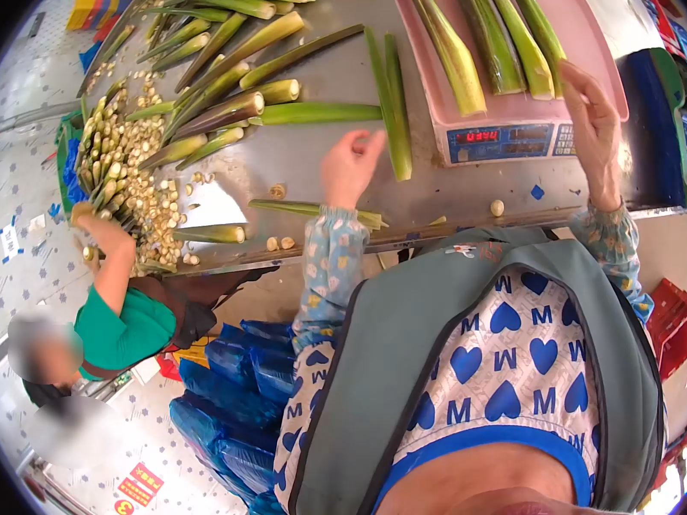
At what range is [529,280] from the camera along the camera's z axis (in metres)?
0.184

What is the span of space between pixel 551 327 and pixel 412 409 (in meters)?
0.120

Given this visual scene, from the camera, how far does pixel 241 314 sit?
5.961 ft

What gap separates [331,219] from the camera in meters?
0.352

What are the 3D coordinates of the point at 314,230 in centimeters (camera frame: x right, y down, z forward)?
(-4.0, -3.7, 36.0)

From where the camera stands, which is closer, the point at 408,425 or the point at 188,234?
the point at 408,425

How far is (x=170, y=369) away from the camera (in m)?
2.138

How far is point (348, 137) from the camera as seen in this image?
0.365 meters

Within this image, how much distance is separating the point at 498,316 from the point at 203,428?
1107 millimetres

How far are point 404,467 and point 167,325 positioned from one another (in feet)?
2.463

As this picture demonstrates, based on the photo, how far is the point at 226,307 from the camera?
1.846 metres

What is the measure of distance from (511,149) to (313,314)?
1.330ft

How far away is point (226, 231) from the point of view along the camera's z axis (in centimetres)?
60.8

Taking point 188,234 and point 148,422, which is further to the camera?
point 148,422

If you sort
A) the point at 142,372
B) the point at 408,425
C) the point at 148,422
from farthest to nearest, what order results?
1. the point at 148,422
2. the point at 142,372
3. the point at 408,425

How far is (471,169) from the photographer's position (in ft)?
1.340

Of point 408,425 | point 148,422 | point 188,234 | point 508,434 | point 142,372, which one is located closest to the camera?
point 508,434

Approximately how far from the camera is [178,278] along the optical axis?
68.2 cm

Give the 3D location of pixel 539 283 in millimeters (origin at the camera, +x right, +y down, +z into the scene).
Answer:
(164, 23, 176)

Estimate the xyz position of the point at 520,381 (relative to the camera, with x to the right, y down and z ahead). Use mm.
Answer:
(118, 84, 132)

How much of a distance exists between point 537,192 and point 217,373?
1522mm

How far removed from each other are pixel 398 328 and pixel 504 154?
347 millimetres

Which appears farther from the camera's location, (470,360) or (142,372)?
(142,372)
